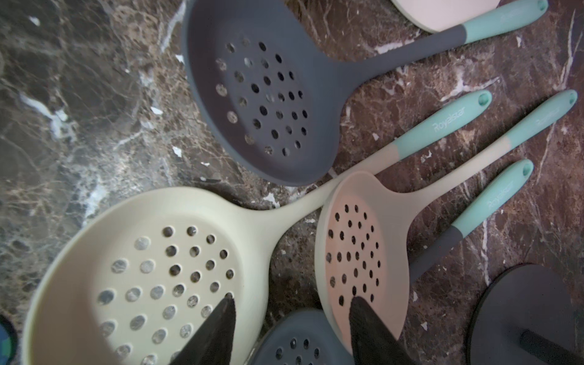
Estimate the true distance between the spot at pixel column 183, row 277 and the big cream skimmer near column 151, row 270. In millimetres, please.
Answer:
16 millimetres
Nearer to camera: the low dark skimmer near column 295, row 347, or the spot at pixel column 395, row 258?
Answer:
the low dark skimmer near column 295, row 347
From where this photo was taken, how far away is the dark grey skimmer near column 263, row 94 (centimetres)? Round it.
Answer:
12 centimetres
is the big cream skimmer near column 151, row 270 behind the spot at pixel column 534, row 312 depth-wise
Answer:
no
